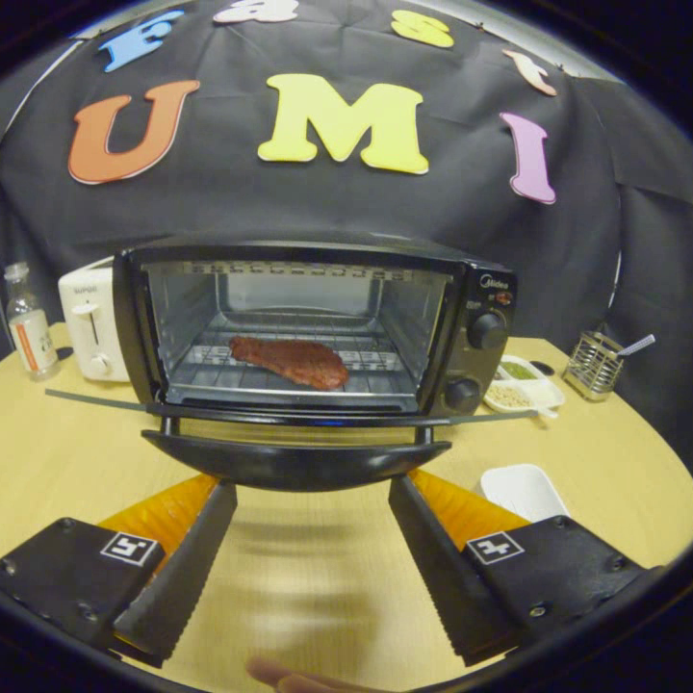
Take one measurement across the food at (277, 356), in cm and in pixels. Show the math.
Physical size ≈ 12.7 cm
Edge pixels: (230, 344), (349, 374)
Size in pixels = √((349 − 230)² + (374 − 344)²) = 123 px
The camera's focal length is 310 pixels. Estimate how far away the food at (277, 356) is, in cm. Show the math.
Distance from the camera = focal length × physical size / size in pixels = 310 × 12.7 / 123 = 32.0 cm
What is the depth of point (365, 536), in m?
0.189
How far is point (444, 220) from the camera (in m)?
0.543
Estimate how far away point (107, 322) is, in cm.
29.1
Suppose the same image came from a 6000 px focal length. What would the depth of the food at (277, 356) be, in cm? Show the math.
Distance from the camera = focal length × physical size / size in pixels = 6000 × 12.7 / 123 = 619.5 cm
